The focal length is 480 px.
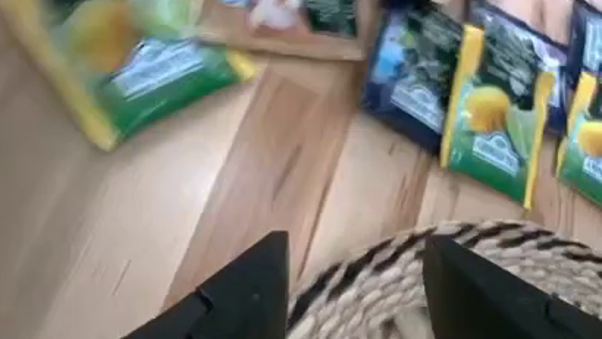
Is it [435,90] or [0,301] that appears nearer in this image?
[0,301]

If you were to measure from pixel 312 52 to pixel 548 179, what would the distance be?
0.476ft

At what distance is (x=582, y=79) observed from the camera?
0.898 feet

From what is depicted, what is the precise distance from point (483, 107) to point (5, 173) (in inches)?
7.83

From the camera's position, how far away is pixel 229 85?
0.187 m

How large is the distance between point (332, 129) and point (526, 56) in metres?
0.127

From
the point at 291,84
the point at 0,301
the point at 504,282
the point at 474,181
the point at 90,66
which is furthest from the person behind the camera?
the point at 474,181

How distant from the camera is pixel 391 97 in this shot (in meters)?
0.209

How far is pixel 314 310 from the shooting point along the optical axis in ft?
0.551

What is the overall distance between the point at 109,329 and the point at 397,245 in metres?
0.107

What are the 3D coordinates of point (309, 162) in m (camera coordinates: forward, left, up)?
(0.193, -0.004, 0.003)

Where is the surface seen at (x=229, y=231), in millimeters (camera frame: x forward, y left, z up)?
(172, 25, -22)

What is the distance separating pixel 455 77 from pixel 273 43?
3.58 inches

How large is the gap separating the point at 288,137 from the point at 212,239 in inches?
2.02

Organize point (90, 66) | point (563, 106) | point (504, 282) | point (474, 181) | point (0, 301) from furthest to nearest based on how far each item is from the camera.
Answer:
point (563, 106)
point (474, 181)
point (90, 66)
point (0, 301)
point (504, 282)

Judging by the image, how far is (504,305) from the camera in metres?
0.069

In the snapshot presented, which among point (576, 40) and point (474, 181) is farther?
point (576, 40)

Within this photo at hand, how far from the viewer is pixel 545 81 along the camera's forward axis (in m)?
0.252

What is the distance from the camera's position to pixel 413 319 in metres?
0.185

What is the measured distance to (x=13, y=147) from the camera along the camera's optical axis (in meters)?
0.153

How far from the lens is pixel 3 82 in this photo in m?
0.157

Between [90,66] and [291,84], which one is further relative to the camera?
[291,84]

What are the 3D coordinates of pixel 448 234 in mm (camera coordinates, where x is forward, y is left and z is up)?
(198, -63, -27)
